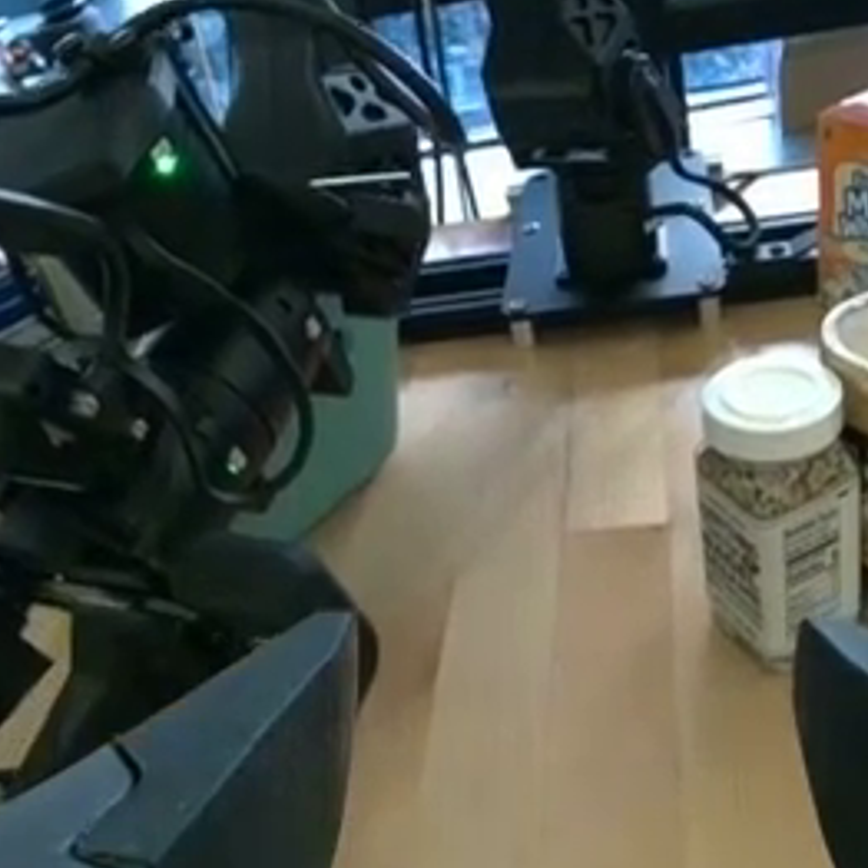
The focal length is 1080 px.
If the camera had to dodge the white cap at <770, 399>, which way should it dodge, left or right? left
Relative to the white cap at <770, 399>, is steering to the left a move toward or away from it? away from
